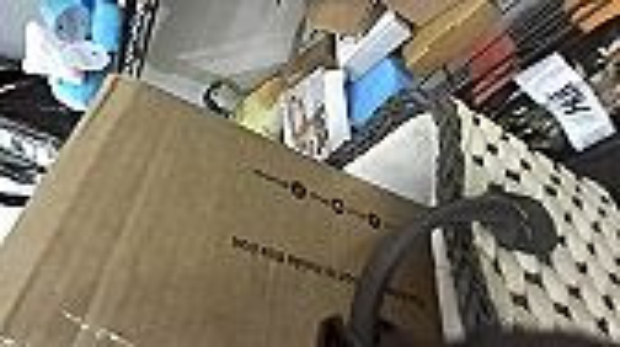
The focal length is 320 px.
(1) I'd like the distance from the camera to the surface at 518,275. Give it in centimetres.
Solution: about 15.4 cm
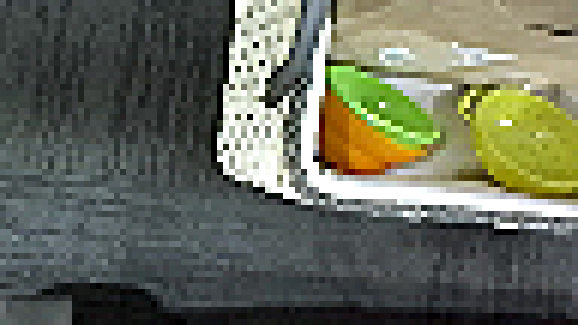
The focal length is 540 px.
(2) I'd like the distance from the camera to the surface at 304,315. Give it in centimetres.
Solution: about 54.0 cm
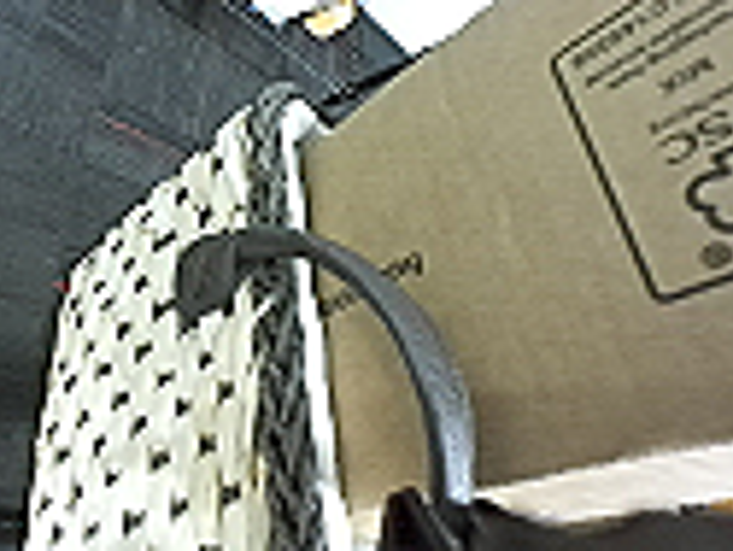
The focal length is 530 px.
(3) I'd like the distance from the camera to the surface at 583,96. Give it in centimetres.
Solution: about 15.5 cm
